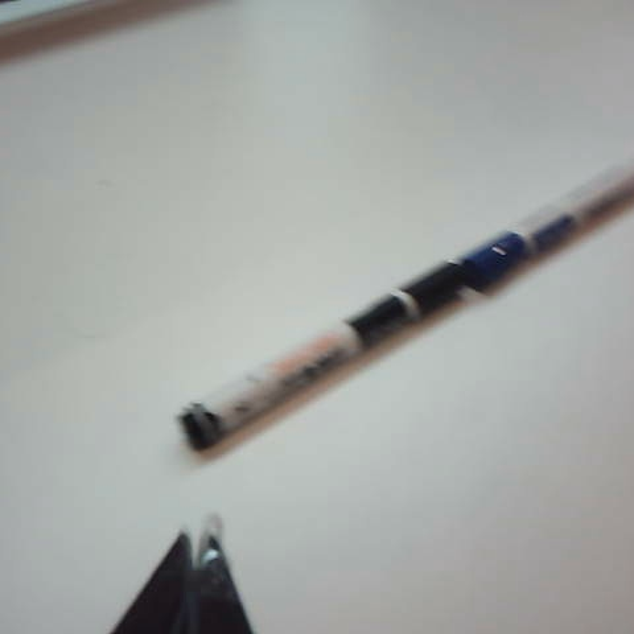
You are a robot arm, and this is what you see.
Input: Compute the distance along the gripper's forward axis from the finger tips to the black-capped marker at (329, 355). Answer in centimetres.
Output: ~13.7 cm.
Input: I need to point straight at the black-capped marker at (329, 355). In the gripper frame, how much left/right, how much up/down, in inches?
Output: 1.5 in right and 1.9 in down.
